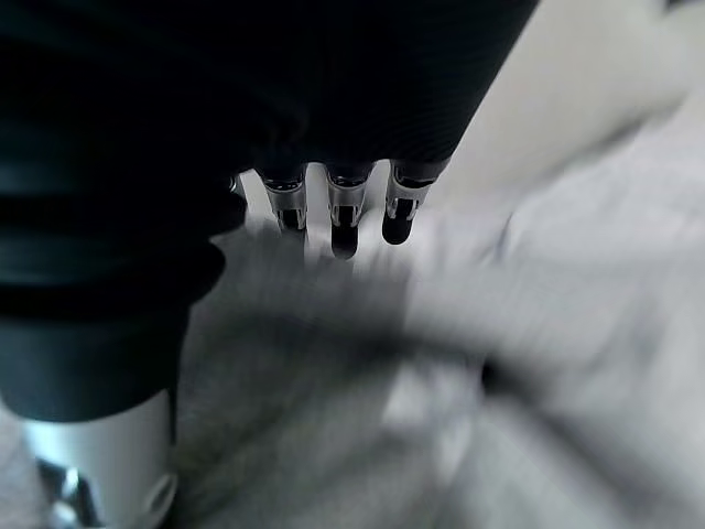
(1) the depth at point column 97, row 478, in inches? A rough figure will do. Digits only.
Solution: 3
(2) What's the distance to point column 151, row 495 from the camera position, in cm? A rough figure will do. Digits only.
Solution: 8
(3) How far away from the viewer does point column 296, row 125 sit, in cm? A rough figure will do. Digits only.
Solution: 7
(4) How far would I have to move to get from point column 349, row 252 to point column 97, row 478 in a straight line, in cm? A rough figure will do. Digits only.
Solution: 10
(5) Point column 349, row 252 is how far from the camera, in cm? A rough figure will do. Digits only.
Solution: 14
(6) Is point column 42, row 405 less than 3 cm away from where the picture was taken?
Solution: No.
